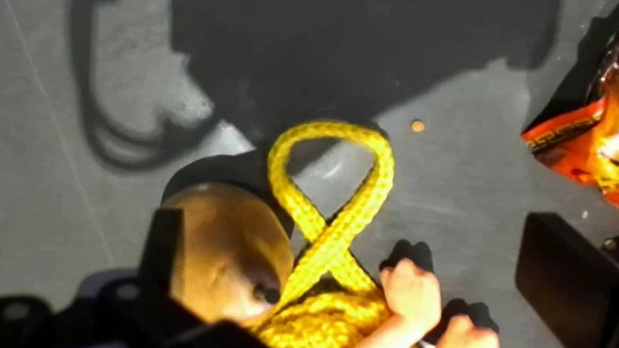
Query: Taking 200 millimeters as the threshold, is pixel [311, 182] beyond it from the camera?
Result: Yes.
Query: Pixel [25, 147] — depth?
Result: I'd say 308 millimeters.
Query: Depth to pixel [563, 63], please.
Result: Around 299 millimeters.
Query: Estimate the camera's range to pixel [118, 129].
Result: Depth: 306 millimeters.
Query: Distance of pixel [172, 110] from the lens?
Result: 303 millimeters from the camera.
Query: What is the depth value of pixel [275, 240]?
Result: 261 millimeters or so.
Query: Report the depth value at pixel [540, 35].
Result: The camera is 296 millimeters from pixel [540, 35].
